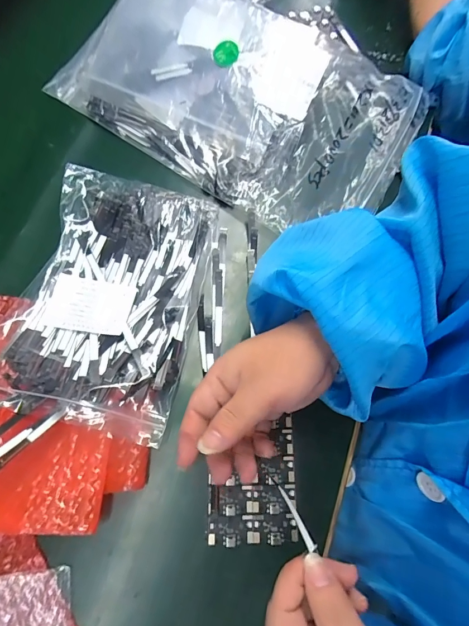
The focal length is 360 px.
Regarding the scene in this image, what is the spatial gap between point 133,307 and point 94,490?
152mm

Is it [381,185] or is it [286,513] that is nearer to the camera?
[286,513]

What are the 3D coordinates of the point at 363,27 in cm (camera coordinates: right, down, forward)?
(16.2, -35.4, 47.6)

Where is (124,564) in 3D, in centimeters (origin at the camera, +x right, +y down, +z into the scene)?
(-8.5, 19.5, 25.9)

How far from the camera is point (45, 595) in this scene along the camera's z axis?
9.56 inches

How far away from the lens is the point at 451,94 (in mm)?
421

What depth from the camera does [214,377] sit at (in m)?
0.222

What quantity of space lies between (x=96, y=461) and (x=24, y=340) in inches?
4.64

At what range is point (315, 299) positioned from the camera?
0.660 feet

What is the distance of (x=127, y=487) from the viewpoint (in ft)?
0.846

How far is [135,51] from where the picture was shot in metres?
0.389

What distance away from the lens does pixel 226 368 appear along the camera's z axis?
0.217 m

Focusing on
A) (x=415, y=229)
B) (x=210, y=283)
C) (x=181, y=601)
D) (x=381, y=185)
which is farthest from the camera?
(x=381, y=185)

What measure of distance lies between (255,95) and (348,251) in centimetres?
22.9

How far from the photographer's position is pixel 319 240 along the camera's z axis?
0.236m

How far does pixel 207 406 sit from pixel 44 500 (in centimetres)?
14.2

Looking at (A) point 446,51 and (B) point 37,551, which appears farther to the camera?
(A) point 446,51

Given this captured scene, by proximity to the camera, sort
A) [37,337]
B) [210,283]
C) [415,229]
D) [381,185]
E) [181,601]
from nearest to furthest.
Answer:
[415,229], [181,601], [37,337], [210,283], [381,185]

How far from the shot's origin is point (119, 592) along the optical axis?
0.829ft

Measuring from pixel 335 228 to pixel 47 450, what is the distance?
26.3 cm

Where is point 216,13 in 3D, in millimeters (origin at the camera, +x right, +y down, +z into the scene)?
(-18, -307, 397)

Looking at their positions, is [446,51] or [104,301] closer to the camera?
[104,301]

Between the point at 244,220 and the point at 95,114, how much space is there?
0.624 feet
